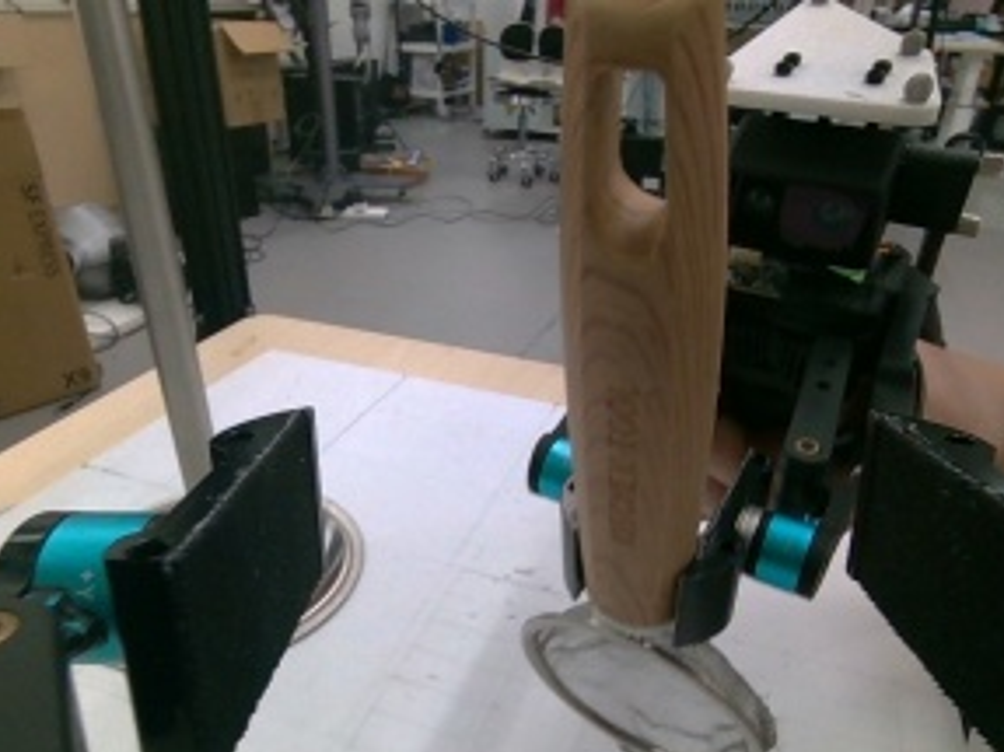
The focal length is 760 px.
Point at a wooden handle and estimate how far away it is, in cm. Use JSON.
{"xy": [641, 243], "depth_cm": 10.4}
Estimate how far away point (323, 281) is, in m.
2.588
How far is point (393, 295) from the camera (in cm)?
247.2
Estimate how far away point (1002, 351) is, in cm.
224.7
